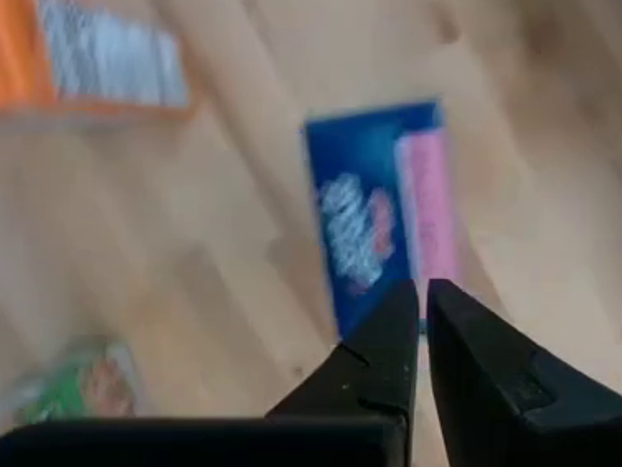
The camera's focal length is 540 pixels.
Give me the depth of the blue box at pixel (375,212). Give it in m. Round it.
~0.16 m
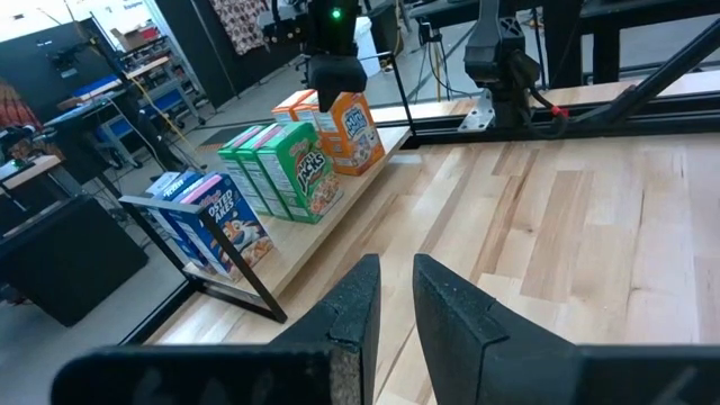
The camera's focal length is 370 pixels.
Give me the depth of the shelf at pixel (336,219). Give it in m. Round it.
~0.51 m
